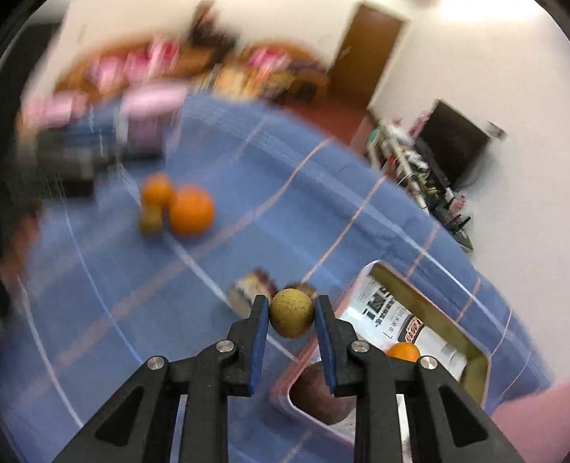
Distance of point column 275, row 127 from camera < 20 centimetres? Answer: no
If you stretched a string from point column 319, row 53 straight to the small yellow-brown round fruit at column 291, row 313, how long would it be? Answer: 429.7 centimetres
what is distance of point column 325, row 332 to the camera Answer: 8.6 centimetres
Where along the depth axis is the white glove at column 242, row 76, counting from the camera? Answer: not visible
